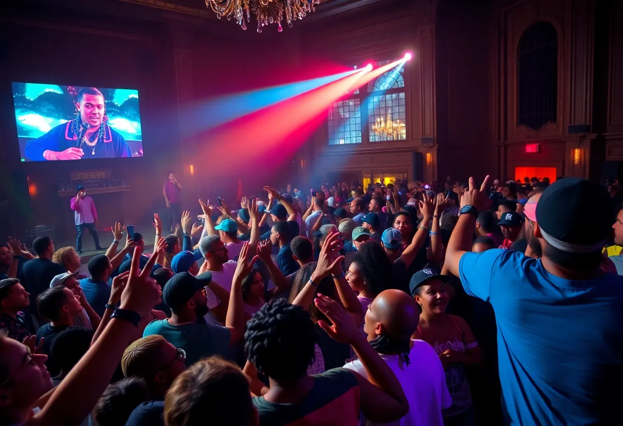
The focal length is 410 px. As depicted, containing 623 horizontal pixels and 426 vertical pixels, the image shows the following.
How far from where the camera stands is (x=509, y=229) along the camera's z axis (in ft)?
14.1

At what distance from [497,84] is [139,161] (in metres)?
13.5

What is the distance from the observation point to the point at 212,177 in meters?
16.5

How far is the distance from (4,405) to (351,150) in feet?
55.2

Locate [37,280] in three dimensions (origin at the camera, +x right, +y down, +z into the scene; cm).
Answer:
(-285, 71, 428)

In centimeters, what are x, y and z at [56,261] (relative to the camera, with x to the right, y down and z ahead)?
(-272, 52, 438)

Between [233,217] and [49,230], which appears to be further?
[49,230]

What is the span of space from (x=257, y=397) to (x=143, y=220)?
1473 cm

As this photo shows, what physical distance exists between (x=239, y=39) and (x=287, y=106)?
338 cm

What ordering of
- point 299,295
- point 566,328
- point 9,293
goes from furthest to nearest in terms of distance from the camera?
point 9,293 > point 299,295 > point 566,328

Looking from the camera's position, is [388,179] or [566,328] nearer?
[566,328]

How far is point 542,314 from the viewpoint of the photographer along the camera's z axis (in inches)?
57.8

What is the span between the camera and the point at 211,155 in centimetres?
1662

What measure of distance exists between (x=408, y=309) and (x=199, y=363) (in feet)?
3.02

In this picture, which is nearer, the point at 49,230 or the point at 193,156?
the point at 49,230

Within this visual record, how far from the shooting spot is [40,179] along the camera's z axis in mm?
12906

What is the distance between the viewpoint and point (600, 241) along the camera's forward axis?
139 cm

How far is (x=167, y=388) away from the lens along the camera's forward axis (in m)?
1.90

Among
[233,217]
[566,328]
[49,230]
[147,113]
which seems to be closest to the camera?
[566,328]

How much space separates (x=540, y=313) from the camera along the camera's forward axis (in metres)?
1.47

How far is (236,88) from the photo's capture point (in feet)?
57.0

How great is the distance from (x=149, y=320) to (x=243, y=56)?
54.2ft

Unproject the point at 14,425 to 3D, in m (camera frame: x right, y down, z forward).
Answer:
(-0.94, 0.67, 1.29)
